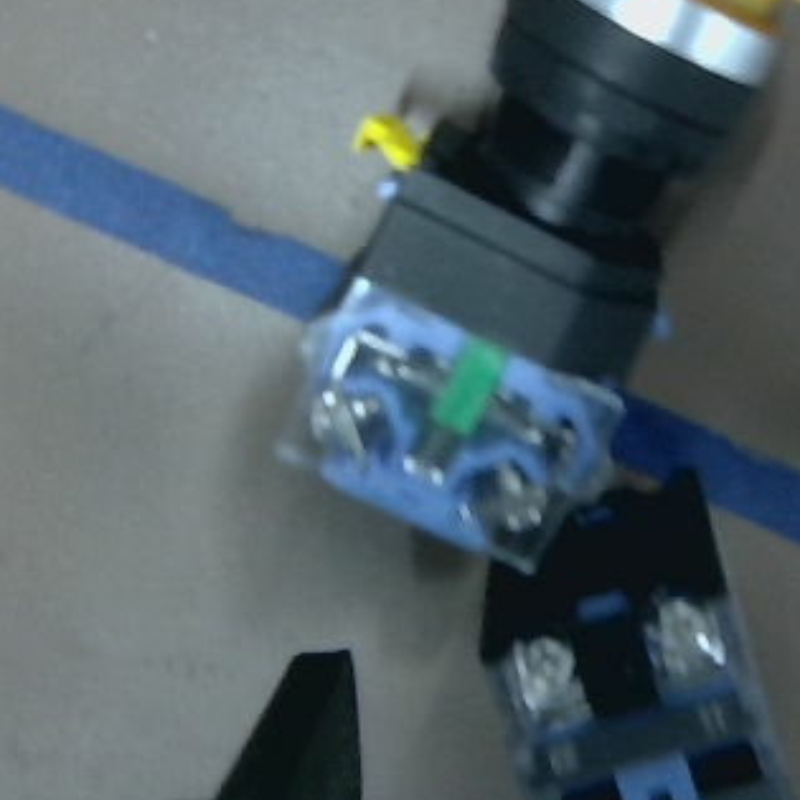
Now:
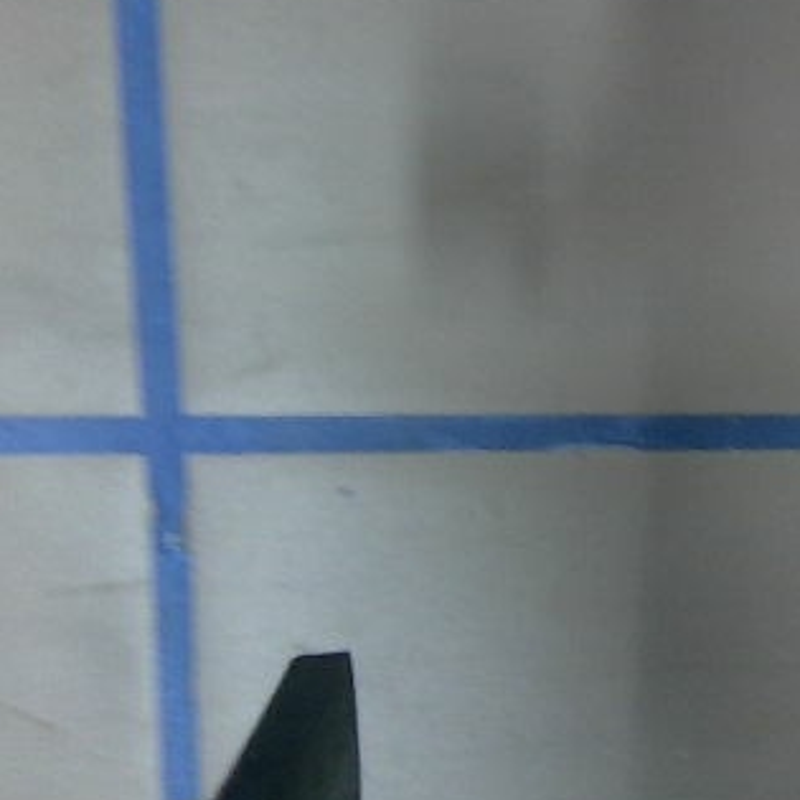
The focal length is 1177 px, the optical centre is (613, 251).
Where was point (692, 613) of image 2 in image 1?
out of view
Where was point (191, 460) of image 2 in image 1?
out of view
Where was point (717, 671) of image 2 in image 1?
out of view
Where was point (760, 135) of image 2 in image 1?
out of view
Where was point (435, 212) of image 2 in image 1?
out of view
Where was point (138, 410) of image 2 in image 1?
out of view
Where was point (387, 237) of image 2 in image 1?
out of view
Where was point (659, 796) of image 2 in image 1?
out of view
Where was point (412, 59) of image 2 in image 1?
out of view
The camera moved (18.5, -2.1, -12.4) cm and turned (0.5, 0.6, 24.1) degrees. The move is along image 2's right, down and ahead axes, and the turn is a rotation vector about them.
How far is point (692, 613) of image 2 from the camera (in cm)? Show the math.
In image 1: out of view, so can't triangulate
Depth ≈ 32.5 cm
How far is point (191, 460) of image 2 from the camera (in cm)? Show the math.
In image 1: out of view, so can't triangulate
Depth ≈ 29.7 cm
